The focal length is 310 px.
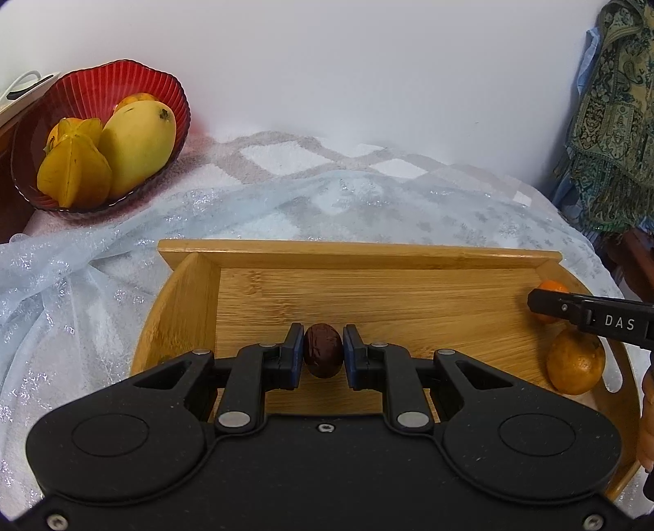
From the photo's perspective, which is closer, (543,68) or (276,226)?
(276,226)

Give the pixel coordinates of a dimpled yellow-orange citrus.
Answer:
(576, 367)

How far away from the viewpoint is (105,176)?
21.2cm

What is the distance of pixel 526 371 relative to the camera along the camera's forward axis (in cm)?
18.3

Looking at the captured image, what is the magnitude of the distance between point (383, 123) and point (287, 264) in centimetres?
35.7

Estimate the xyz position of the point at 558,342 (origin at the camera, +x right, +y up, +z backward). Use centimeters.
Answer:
(17.3, -6.4, -17.1)

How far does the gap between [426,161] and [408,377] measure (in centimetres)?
45.9

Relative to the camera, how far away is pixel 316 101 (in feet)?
1.374

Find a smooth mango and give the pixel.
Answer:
(137, 141)

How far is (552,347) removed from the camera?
17.7 centimetres

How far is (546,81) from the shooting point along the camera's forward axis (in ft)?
1.316

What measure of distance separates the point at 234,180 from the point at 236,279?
0.147 metres

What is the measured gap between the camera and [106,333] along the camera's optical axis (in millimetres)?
156

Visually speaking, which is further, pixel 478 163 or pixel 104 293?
pixel 478 163

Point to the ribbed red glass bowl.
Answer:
(86, 88)

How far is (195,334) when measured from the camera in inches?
6.15

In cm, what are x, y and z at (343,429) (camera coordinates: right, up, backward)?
(0.4, -3.7, -5.8)

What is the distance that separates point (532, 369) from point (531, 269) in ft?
0.401

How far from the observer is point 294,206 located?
28.3cm

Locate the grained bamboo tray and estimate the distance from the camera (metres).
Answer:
(368, 255), 0.218 metres

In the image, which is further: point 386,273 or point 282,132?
point 282,132
